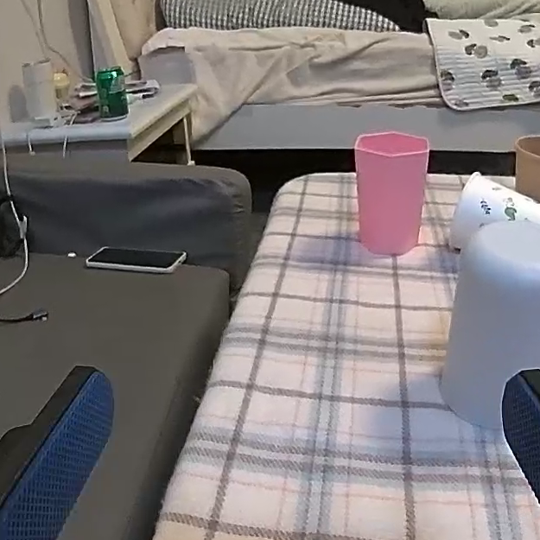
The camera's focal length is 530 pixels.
Listing the pink cup @ (391, 191) and the phone by position from left to right, someone accidentally reversed the order. Which ended up first, the pink cup @ (391, 191) or the phone?
the pink cup

Viewed in portrait after a clockwise quarter-turn, does the phone lie toward the bottom or top?
top

If the camera panned left, would the pink cup @ (391, 191)'s distance from the centre of the view grow?
yes

Should the camera pan left to bring the light grey cup @ (512, 320) to the centre of the shot?
no

If depth is the z coordinate along the optical axis, pointing away from the lens, is the depth of the light grey cup @ (512, 320) higher than that of the phone?
no

Would the light grey cup @ (512, 320) have to move leftward in the picture to reach its centre?
yes

